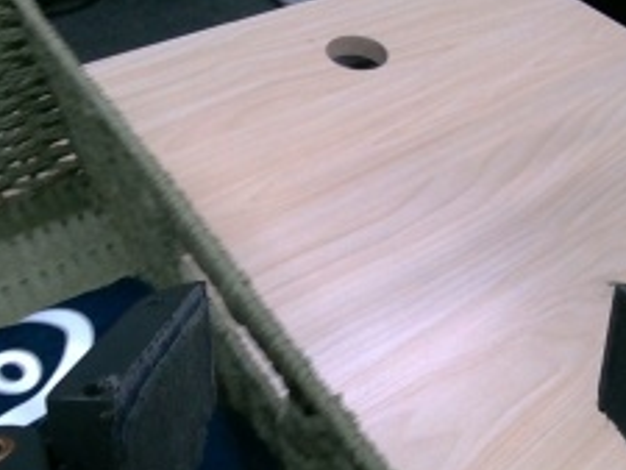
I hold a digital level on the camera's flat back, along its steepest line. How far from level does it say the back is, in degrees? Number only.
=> 42
